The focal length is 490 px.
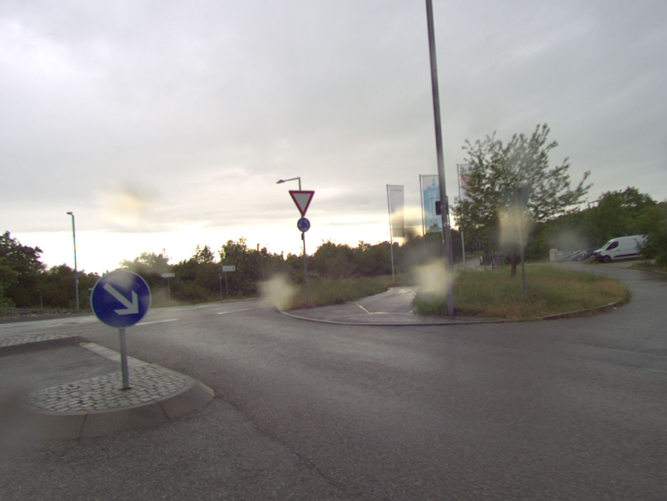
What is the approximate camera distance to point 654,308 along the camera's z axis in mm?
11539

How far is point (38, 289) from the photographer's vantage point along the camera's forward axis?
1940 inches

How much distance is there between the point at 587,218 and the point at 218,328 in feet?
181

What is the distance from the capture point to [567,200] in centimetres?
2147

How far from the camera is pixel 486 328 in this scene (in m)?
9.17

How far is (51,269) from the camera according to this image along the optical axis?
2082 inches

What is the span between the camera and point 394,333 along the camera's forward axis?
29.6ft

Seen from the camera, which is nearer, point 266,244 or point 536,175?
point 536,175

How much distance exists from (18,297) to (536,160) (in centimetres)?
4908

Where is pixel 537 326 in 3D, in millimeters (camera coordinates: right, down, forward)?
(3921, 1421, 9514)

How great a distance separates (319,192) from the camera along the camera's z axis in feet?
46.0

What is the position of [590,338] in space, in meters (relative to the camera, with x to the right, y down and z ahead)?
(4.13, 1.37, 7.96)

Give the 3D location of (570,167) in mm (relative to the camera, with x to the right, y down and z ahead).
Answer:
(9940, -3391, 20858)

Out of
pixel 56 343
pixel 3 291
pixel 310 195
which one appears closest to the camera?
pixel 56 343

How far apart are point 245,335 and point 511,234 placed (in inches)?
656

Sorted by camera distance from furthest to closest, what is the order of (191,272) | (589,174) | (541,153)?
1. (191,272)
2. (541,153)
3. (589,174)

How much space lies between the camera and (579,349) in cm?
721

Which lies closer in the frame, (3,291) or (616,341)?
(616,341)

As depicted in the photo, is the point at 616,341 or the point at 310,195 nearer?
the point at 616,341

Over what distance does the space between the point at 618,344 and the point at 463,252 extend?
25673 millimetres

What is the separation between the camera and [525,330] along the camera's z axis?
8749 millimetres

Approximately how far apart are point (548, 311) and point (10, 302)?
4759 cm

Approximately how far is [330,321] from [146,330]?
407 centimetres
